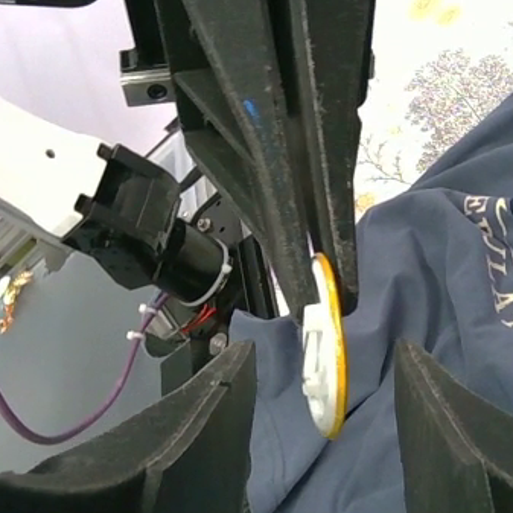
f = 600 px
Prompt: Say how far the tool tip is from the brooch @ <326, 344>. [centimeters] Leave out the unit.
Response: 2.1

